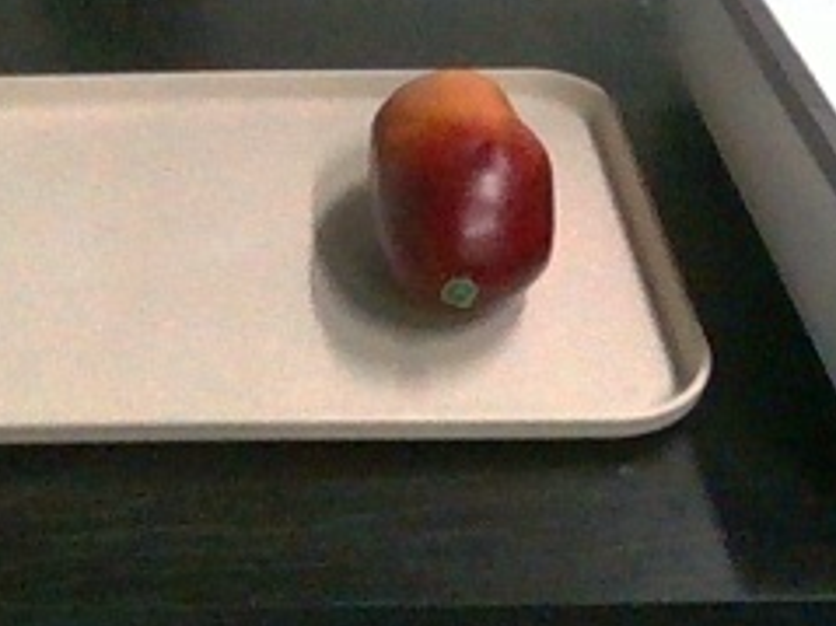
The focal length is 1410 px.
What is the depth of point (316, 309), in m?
0.470
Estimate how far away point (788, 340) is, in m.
0.449
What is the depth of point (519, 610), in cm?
36.5
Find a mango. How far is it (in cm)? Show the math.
Location: (466, 187)
Edges: (374, 204), (554, 179)
Size in pixels = √((554 − 374)² + (204 − 179)²) = 182 px
Actual size ≈ 5.9 cm
Depth = focal length × actual size ÷ size in pixels = 1410 × 5.9 ÷ 182 = 45.7 cm
